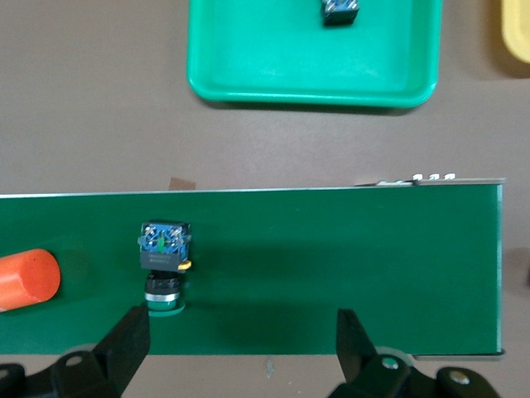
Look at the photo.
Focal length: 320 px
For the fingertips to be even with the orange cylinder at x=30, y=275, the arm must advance 11.1 centimetres.
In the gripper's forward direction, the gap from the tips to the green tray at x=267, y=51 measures 20.6 centimetres.
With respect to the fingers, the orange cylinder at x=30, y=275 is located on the left.
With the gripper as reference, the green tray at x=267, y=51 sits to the right.
